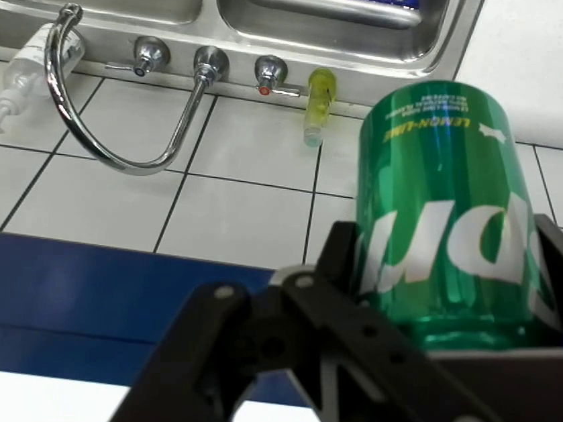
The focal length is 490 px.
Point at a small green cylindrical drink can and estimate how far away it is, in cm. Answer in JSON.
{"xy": [451, 277], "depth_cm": 12.2}
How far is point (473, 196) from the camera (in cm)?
13.6
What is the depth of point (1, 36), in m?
0.835
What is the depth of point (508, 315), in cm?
11.7
